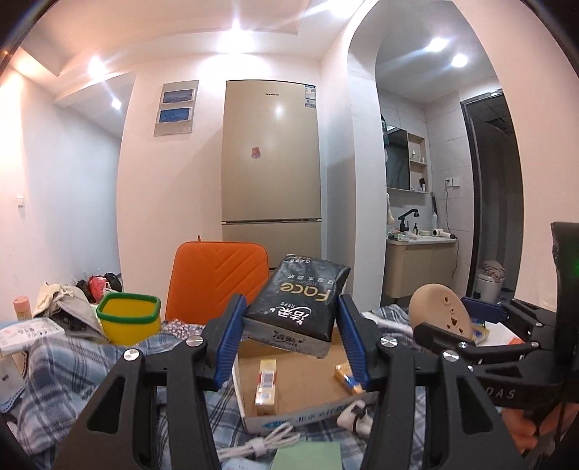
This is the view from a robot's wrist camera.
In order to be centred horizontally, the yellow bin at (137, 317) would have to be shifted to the right.
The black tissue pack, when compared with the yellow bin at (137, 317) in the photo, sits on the right.
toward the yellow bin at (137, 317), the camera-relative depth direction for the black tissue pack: farther
